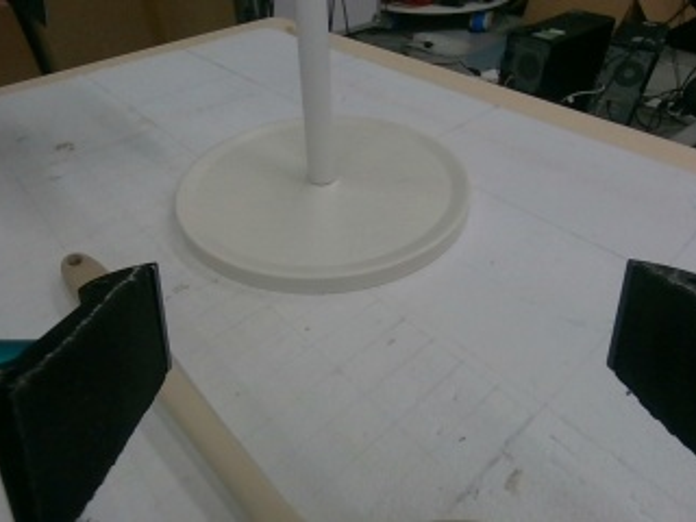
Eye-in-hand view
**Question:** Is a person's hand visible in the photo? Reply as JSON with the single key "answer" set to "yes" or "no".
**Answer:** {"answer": "no"}

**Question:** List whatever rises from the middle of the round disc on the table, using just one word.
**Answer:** Pole

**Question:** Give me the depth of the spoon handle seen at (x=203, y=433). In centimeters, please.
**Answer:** 20.6 centimeters

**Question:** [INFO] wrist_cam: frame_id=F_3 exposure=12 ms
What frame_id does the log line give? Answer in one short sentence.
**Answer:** The frame_id is F_3.

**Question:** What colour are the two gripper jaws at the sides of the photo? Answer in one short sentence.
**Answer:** The gripper jaws are black.

